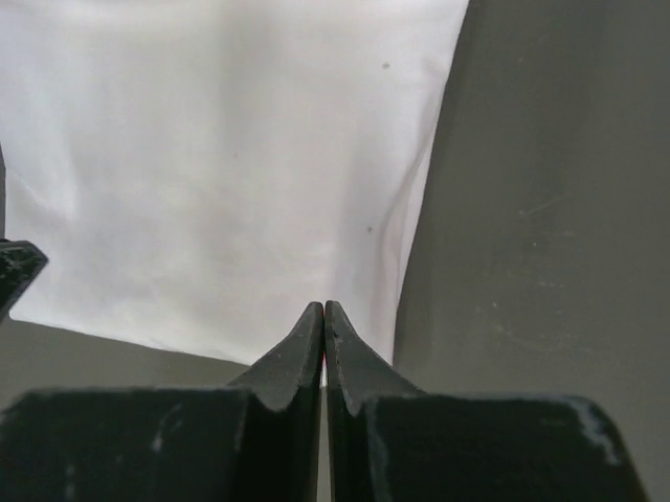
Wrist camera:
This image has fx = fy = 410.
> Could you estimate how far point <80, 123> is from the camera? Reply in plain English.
The estimated depth of point <80, 123> from the camera is 8.0 inches.
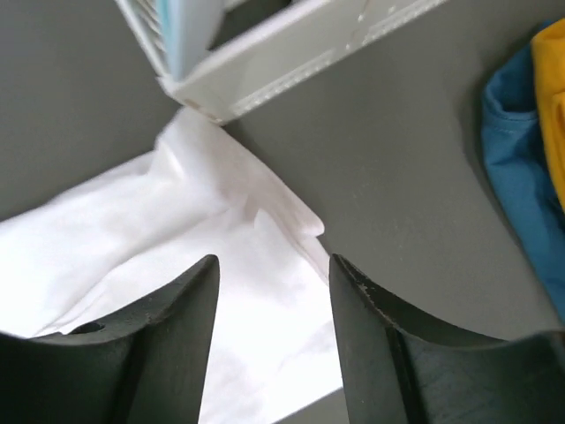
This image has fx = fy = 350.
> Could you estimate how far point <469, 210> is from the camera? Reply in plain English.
The estimated depth of point <469, 210> from the camera is 8.2 inches.
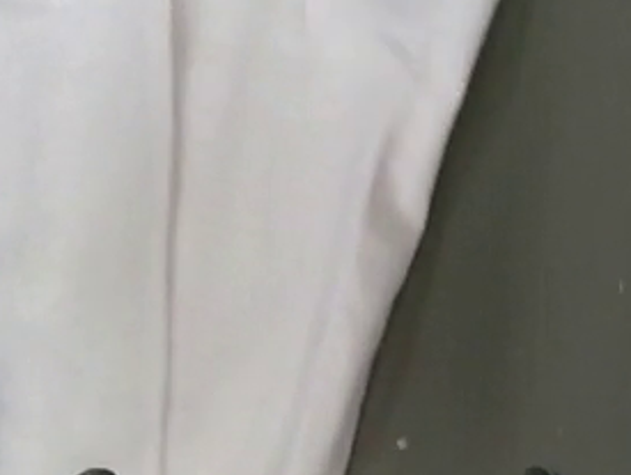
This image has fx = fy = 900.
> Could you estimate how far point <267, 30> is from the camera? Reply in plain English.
The estimated depth of point <267, 30> from the camera is 11.4 inches.
